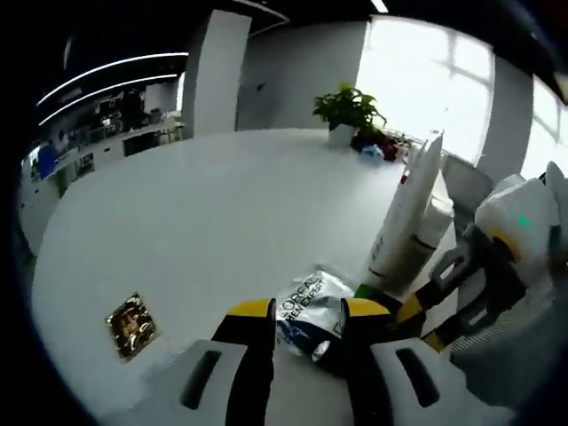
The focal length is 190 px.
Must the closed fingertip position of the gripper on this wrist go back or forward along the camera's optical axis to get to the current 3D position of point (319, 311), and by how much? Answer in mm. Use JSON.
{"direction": "forward", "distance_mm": 48}

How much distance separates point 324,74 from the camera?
1.978m

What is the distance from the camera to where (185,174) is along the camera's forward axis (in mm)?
417

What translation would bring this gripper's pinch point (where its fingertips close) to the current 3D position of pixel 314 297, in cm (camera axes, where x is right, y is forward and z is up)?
(1.5, 6.2, -3.3)

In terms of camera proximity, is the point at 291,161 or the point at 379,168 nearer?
the point at 291,161

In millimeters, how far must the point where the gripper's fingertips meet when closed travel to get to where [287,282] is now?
82

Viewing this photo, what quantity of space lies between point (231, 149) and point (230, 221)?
48.0 centimetres

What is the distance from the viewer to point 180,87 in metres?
3.374

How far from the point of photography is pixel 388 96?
1.732 meters

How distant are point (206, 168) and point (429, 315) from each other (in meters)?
0.576

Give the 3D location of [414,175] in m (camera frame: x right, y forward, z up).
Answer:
(0.091, 0.130, 0.035)

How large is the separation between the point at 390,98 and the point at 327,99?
149.3 centimetres

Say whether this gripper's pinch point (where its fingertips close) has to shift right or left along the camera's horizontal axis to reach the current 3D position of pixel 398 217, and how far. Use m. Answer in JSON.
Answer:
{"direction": "right", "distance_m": 0.086}

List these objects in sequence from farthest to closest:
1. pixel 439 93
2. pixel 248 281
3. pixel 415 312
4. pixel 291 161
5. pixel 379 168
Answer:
pixel 439 93 → pixel 379 168 → pixel 291 161 → pixel 248 281 → pixel 415 312

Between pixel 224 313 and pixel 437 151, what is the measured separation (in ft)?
0.760

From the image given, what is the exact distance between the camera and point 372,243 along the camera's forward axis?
0.281 m

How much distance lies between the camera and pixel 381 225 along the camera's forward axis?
327 millimetres

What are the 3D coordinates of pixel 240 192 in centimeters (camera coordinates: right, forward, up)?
(-12.7, 36.3, 5.4)

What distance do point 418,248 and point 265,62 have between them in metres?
3.424

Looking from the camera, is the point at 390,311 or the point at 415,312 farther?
the point at 390,311

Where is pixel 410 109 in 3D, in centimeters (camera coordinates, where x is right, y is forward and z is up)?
(125.7, 166.3, 127.8)

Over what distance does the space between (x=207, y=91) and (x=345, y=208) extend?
2637 mm

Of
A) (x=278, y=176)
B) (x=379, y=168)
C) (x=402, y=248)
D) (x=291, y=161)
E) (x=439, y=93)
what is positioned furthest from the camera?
(x=439, y=93)

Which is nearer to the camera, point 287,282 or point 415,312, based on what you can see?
point 415,312

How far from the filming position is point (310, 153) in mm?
705

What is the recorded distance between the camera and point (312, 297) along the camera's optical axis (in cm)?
18.6

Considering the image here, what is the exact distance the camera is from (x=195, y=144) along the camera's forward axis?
707 mm
